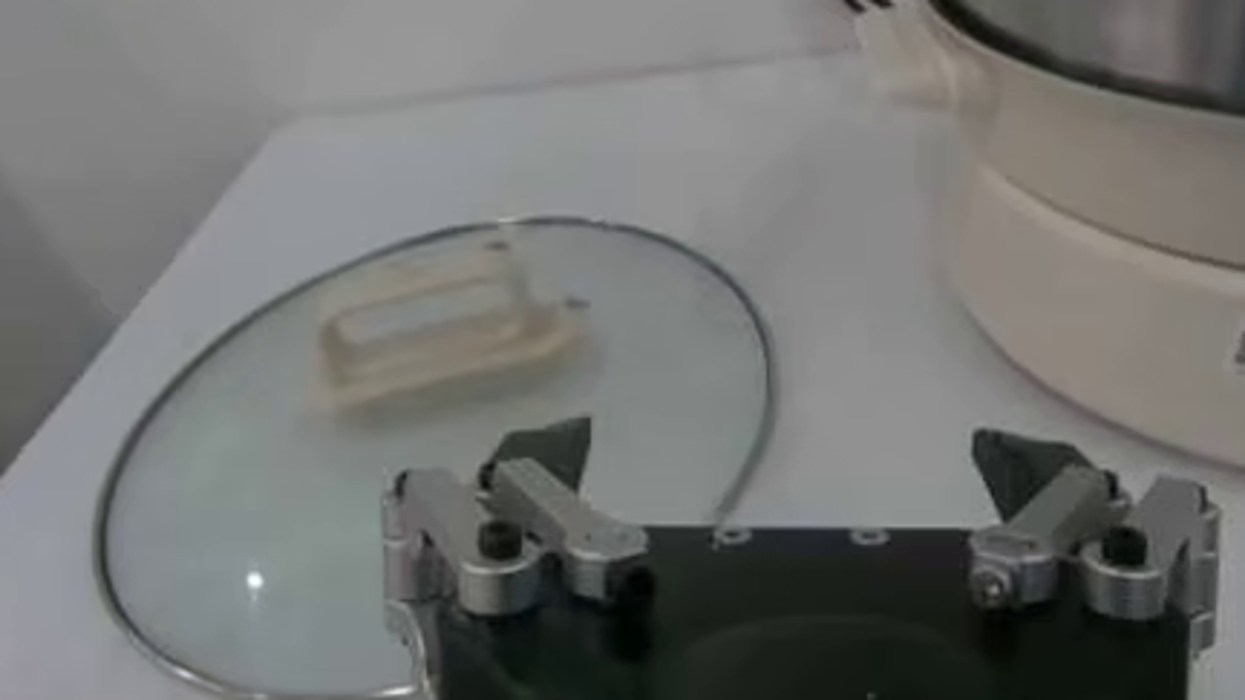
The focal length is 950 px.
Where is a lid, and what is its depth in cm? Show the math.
Location: (494, 329)
Edges: (121, 624), (726, 277)
Apparent size = √((726 − 121)² + (624 − 277)²) = 697 px
Real size ≈ 27.3 cm
Depth = focal length × real size / apparent size = 950 × 27.3 / 697 = 37.2 cm
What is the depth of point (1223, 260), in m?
0.300
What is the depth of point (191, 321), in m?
0.483
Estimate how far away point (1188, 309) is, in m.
0.313
